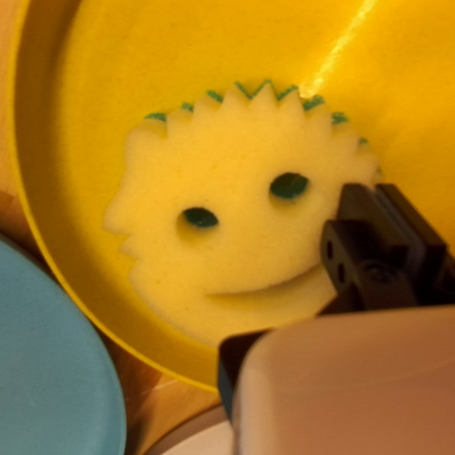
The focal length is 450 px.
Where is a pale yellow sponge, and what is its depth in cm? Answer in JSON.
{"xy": [242, 161], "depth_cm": 15.2}
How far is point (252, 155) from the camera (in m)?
0.151
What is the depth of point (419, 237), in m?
0.120
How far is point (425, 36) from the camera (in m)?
0.180
